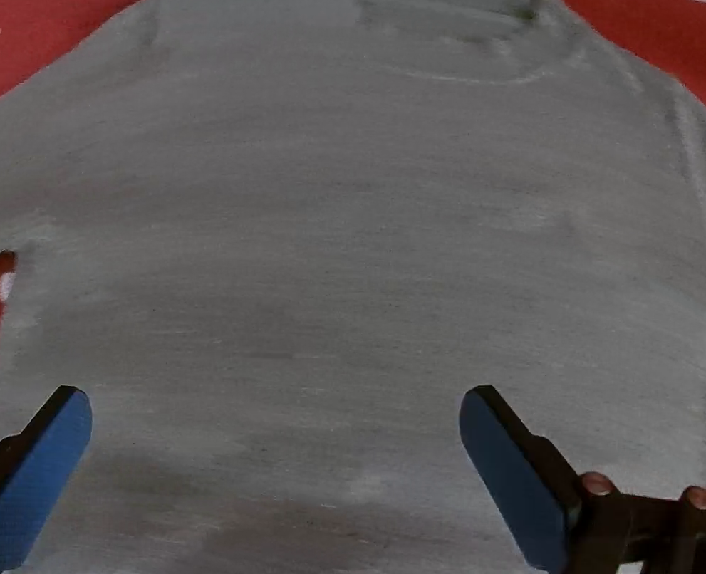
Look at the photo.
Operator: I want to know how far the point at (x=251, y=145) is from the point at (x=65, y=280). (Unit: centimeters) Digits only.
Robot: 11.6
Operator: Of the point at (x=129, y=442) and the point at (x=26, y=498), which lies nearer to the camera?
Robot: point at (x=26, y=498)
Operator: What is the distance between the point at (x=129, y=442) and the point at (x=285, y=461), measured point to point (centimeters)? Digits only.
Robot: 7.2
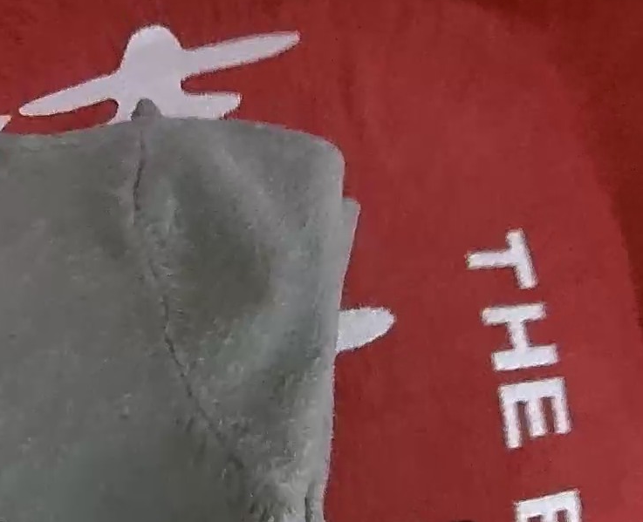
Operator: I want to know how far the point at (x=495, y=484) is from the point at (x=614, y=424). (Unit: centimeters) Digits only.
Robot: 7.4
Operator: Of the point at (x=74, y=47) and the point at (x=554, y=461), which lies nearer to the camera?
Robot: point at (x=554, y=461)
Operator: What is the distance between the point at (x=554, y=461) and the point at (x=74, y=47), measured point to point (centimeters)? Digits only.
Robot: 37.4
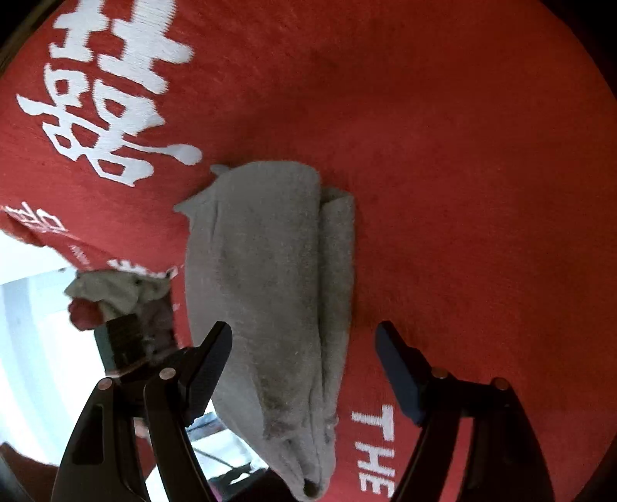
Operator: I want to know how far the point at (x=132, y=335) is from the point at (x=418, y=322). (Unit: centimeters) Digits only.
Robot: 24.4
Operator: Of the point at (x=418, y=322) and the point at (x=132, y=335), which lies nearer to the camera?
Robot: point at (x=418, y=322)
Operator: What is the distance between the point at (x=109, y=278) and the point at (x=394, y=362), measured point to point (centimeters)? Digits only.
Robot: 107.2
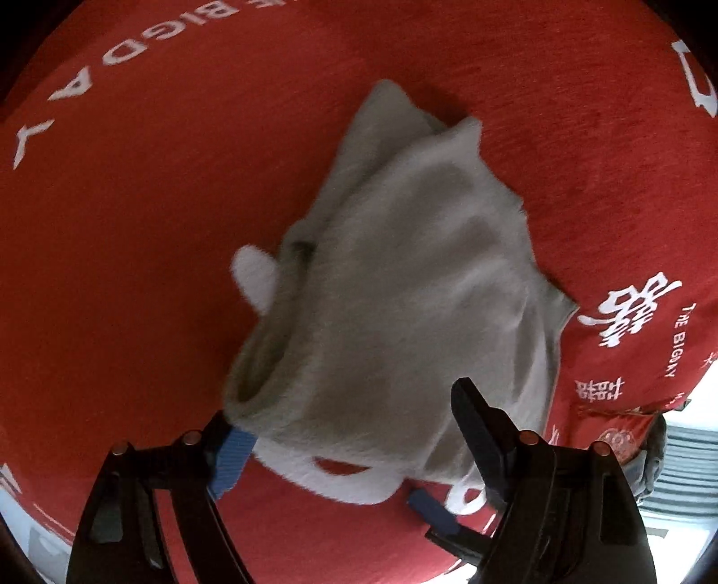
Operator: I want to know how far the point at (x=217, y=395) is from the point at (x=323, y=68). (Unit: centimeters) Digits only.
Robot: 20.3
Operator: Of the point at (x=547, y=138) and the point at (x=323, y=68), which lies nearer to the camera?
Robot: point at (x=323, y=68)
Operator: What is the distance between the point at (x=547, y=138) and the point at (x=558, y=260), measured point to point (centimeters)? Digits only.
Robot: 15.9
